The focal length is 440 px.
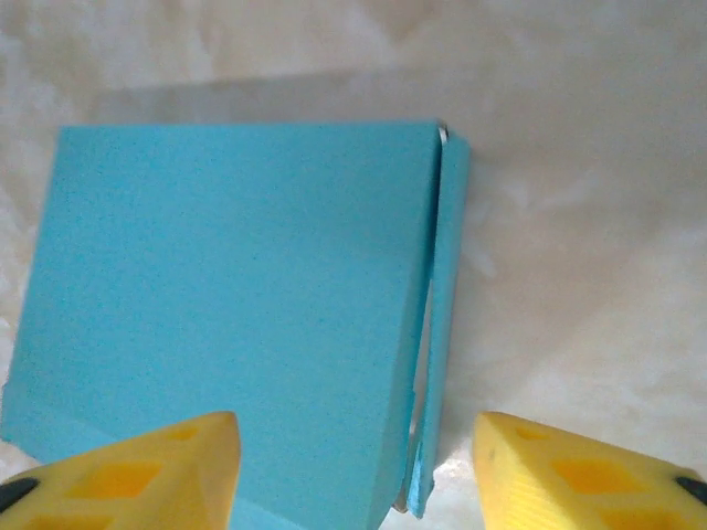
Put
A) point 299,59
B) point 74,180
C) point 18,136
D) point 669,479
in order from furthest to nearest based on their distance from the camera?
point 18,136
point 74,180
point 299,59
point 669,479

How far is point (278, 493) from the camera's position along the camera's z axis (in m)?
0.142

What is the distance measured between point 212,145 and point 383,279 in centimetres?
8.8

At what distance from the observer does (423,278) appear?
134 millimetres

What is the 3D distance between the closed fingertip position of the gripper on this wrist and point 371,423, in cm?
4.0

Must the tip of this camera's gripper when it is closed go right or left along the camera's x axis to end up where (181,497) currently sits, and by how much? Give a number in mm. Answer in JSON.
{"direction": "left", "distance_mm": 26}

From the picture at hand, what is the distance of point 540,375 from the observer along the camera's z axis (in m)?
0.152

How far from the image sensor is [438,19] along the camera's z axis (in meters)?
0.152

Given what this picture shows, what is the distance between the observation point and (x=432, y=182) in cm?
13.0

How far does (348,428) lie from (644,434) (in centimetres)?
9.7

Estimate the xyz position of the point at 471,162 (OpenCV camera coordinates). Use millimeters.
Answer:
(42, -38, 154)

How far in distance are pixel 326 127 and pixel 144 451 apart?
0.361 feet

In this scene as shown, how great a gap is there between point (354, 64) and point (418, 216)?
0.077 meters

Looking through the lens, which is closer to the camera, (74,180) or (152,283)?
(152,283)

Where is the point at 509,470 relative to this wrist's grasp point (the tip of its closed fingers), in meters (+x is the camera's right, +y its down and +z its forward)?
(0.026, -0.001, -0.019)

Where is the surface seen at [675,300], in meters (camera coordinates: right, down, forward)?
(0.099, 0.010, 0.132)

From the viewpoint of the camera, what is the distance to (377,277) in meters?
0.135

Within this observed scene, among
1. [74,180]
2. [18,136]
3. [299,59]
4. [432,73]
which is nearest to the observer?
[432,73]

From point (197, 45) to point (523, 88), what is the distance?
150 mm

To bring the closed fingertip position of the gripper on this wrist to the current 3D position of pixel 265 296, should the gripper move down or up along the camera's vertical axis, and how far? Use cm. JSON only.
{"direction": "up", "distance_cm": 2.6}

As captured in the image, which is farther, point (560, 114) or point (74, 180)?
point (74, 180)

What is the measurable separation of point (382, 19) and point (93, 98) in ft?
0.577

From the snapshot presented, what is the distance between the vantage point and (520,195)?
0.148 metres

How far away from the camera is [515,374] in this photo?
0.156 metres

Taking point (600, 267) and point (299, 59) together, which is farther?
point (299, 59)

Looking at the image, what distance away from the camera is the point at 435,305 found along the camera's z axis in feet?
0.458

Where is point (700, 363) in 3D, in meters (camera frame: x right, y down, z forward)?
(0.106, 0.029, 0.131)
